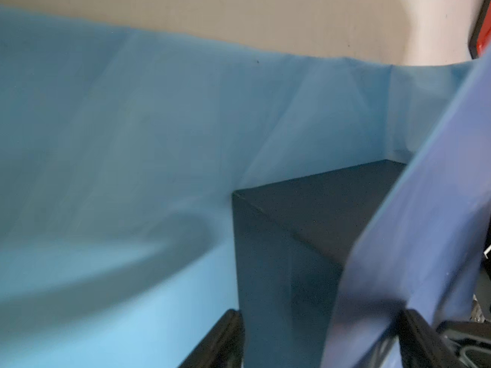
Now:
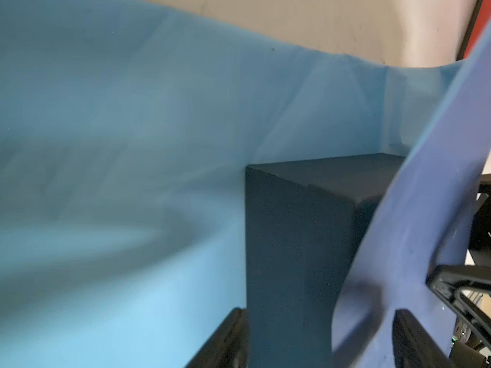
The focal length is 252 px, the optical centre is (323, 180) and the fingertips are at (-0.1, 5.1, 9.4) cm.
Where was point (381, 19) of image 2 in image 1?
[381, 12]
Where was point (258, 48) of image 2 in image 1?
[239, 62]
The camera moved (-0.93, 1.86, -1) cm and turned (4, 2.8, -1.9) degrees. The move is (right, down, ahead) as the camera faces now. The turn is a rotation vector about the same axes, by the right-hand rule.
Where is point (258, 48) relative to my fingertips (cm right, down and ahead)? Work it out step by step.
Same point in image 1: (239, 62)
Lens distortion: small
Corrected for the turn = (239, 62) rotated by (-4, -2.8, 1.9) degrees = (231, 78)
Disparity in y = 78 - 48 = 30 px
Pixels from centre = 78 - 180 = -102 px
Depth = (focal length × move down - pixels from centre × move ahead) / disparity = (252 × 1.86 - (-102) × (-1)) / 30 = (468.72 - 102) / 30 = 366.72 / 30 = 12.2 cm
Right of the camera ≈ -3.2 cm
Down from the camera ≈ -6.0 cm
From the fingertips = (right, down, depth) - fingertips = (-3.2, -6.0, 12.2) - (-0.1, 5.1, 9.4) = (-3.1, -11.1, 2.8) cm
Between the fingers? no
